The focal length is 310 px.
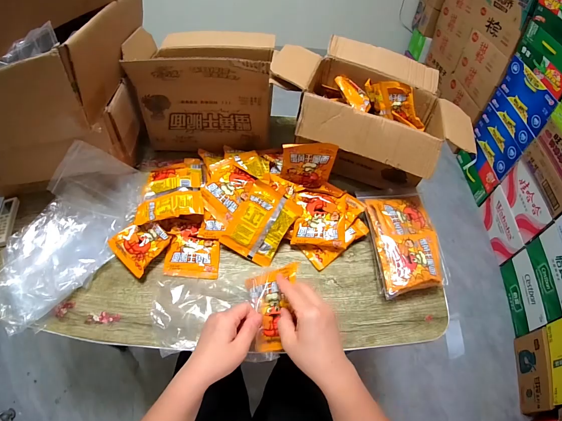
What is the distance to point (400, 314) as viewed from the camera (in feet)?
1.571

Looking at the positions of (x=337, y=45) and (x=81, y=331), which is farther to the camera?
(x=337, y=45)

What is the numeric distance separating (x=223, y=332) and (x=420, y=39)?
2638 millimetres

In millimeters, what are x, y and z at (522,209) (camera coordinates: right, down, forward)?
(1247, -41, 1235)

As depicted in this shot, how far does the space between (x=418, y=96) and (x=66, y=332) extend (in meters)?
0.819

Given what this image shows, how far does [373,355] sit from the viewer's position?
1068 mm

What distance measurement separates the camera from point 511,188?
134.3 centimetres

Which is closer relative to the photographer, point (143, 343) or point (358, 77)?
point (143, 343)

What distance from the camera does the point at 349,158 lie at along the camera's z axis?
2.022ft

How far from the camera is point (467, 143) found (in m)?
0.491

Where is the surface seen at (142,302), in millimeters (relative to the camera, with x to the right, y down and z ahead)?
(-230, 149, 458)

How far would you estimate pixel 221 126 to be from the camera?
1.909 feet

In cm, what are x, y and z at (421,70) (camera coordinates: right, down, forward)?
(31.1, -31.4, 58.1)

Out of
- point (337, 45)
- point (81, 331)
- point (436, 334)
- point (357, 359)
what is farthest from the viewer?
point (357, 359)

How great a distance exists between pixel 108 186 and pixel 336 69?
52.2 centimetres

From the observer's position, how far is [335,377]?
31.4cm

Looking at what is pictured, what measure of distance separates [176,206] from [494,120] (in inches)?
70.88

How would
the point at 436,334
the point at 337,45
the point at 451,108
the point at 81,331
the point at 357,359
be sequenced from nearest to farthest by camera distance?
the point at 81,331 < the point at 436,334 < the point at 451,108 < the point at 337,45 < the point at 357,359

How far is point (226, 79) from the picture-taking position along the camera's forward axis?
0.483m

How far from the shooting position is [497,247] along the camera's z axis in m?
1.399

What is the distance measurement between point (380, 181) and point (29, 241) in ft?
2.310

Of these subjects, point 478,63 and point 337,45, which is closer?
point 337,45

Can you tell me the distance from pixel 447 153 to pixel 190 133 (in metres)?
1.770
